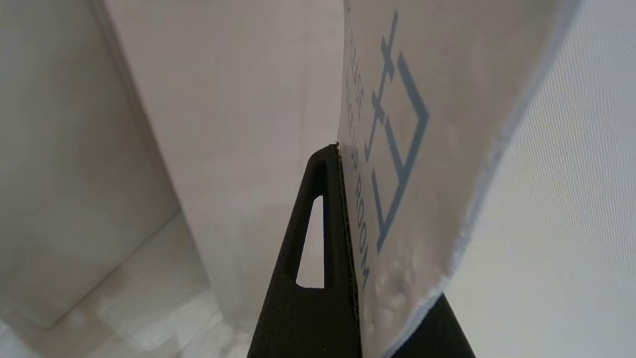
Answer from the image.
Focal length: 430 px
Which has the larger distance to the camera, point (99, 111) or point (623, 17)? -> point (99, 111)
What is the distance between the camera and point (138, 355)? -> 88.3 centimeters
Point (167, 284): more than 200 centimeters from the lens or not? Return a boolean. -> false
